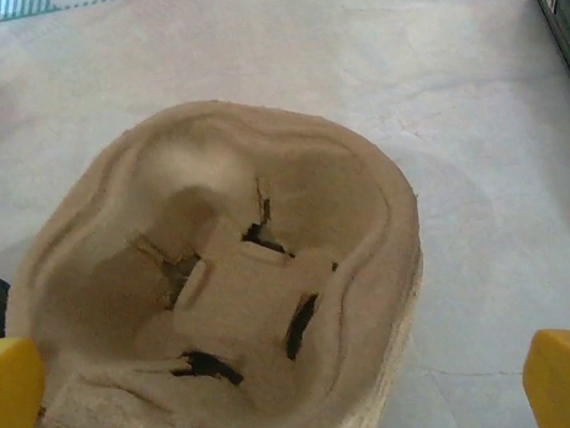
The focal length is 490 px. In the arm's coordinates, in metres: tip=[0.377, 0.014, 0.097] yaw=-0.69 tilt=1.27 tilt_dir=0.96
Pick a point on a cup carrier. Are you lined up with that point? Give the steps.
Cup carrier: at (231, 289)
Where the gripper would land if lowered straight down: (305, 403)
Offset right in the image ≈ -0.029 m
Offset up in the image ≈ 0.051 m
Image right, in the arm's axes = (cos(yaw), sin(yaw)) = (cos(-0.69), sin(-0.69)) = (0.771, -0.637)
Image up, in the arm's axes = (-sin(yaw), cos(yaw)) = (0.637, 0.771)
Move = offset right * image right + offset up * image up = -0.029 * (0.771, -0.637) + 0.051 * (0.637, 0.771) = (0.010, 0.058) m
Goal = tip + move = (0.377, 0.014) + (0.010, 0.058) = (0.387, 0.072) m
Distance to move = sqrt(0.010^2 + 0.058^2) = 0.059 m
Lined up (within 0.02 m)? 0.059 >= 0.02, so no
